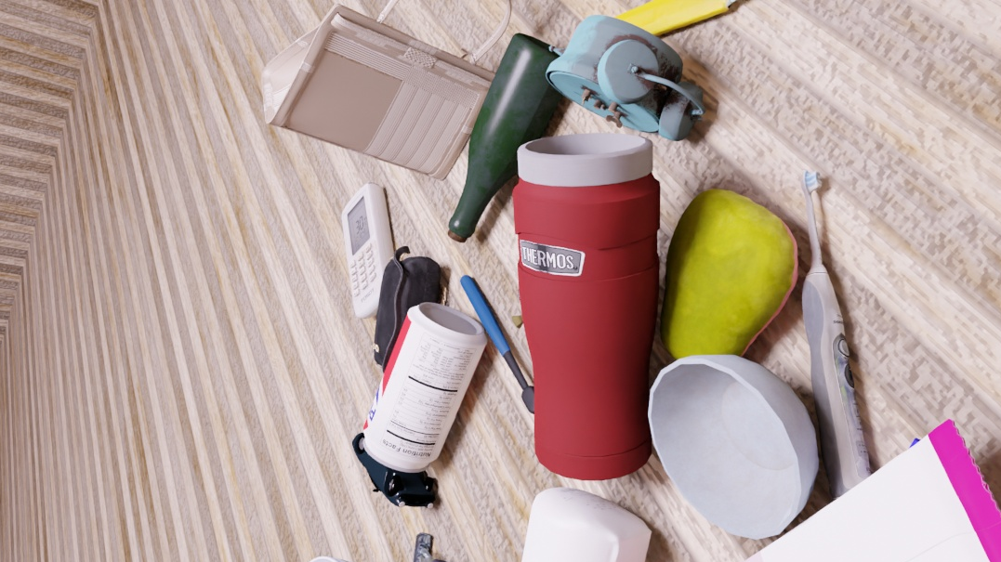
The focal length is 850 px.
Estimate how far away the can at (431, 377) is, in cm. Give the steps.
Opposite edges: (455, 309), (388, 467)
Actual size across the line of sight: about 14.6 cm
Size in the image = sqrt((455 - 388)^2 + (467 - 309)^2) = 172 px
Distance = focal length * actual size / size in the image = 850 * 14.6 / 172 = 72.2 cm
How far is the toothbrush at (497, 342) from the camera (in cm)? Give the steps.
Opposite edges: (462, 275), (534, 412)
Actual size across the line of sight: about 12.5 cm
Size in the image = sqrt((534 - 462)^2 + (412 - 275)^2) = 155 px
Distance = focal length * actual size / size in the image = 850 * 12.5 / 155 = 68.5 cm
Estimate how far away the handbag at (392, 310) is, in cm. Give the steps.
Opposite edges: (403, 246), (383, 366)
Actual size across the line of sight: about 11.1 cm
Size in the image = sqrt((403 - 383)^2 + (366 - 246)^2) = 122 px
Distance = focal length * actual size / size in the image = 850 * 11.1 / 122 = 77.3 cm
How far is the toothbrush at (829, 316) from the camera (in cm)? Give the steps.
Opposite edges: (804, 172), (858, 483)
Actual size across the line of sight: about 17.2 cm
Size in the image = sqrt((858 - 804)^2 + (483 - 172)^2) = 316 px
Distance = focal length * actual size / size in the image = 850 * 17.2 / 316 = 46.3 cm
